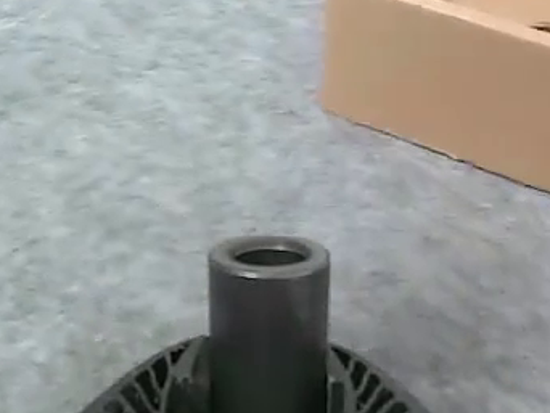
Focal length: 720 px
Prompt: Where in the image can you see the black sleeve? Write N/A for anything that's not in the picture.
Response: (269, 357)

Prompt: Would the spot at (394, 200) be more than 60 centimeters from the camera in this shot? Write 1 for yes and 0 for no.
Response: 0

